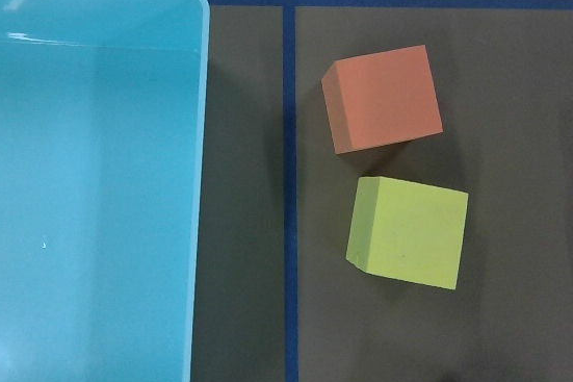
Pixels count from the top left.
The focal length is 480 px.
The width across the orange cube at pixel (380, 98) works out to 8 cm.
